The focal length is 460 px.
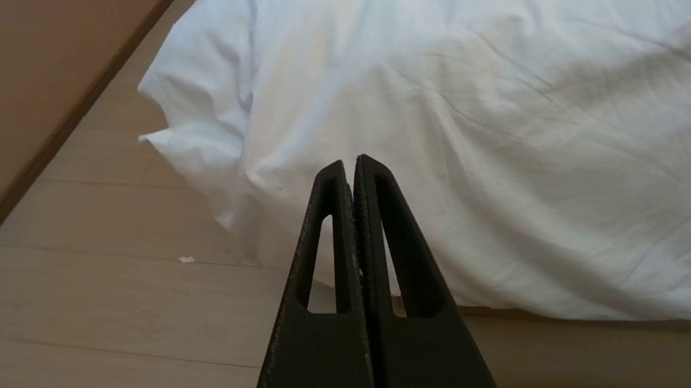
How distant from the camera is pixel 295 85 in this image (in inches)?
15.86

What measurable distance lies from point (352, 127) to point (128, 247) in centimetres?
72.2

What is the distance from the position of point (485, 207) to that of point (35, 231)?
0.98m

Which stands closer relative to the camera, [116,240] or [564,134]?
[564,134]

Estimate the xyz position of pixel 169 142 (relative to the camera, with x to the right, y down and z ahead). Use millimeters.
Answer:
(-181, -53, 463)

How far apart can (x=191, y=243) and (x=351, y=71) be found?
25.91 inches

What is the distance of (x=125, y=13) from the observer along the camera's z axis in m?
1.44

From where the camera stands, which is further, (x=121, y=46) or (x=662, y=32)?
(x=121, y=46)

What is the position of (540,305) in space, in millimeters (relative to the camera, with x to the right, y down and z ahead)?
(189, 109, 465)

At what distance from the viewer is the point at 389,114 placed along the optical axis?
0.38 metres

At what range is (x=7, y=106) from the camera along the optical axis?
3.312 ft

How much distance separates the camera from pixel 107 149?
3.724 feet

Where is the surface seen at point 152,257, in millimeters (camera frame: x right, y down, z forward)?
(-391, 128, 908)

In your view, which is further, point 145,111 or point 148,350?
point 145,111

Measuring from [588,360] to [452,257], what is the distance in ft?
1.52

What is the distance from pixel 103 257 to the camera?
0.91 meters

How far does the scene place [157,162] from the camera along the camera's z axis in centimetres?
109.3

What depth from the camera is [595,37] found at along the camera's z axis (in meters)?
0.35

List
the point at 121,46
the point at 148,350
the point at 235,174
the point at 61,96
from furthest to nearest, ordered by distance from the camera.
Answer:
the point at 121,46, the point at 61,96, the point at 148,350, the point at 235,174

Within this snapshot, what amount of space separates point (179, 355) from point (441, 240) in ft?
1.84

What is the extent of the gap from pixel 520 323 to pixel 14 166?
1.14 meters

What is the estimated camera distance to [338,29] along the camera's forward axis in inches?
15.55

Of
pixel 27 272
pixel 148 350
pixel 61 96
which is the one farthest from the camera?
pixel 61 96
